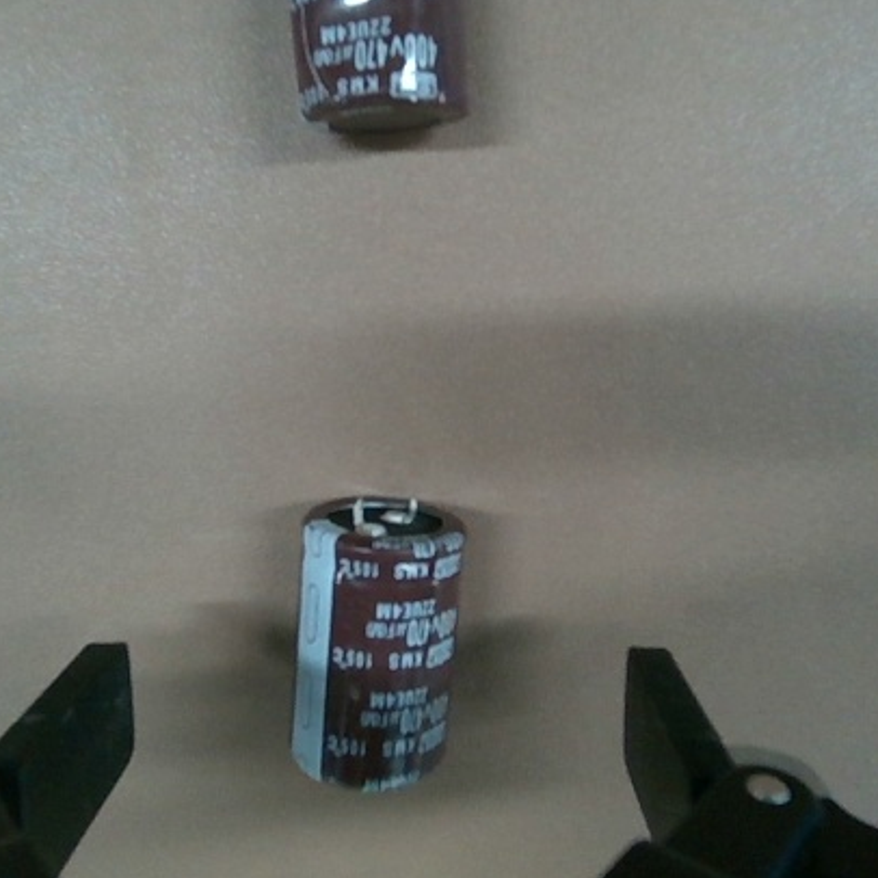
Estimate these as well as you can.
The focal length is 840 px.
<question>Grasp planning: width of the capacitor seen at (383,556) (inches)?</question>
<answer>1.1 in</answer>
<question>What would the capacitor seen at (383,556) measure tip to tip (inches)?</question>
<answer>2.0 in</answer>
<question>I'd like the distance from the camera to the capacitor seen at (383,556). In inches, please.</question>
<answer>5.6 in</answer>
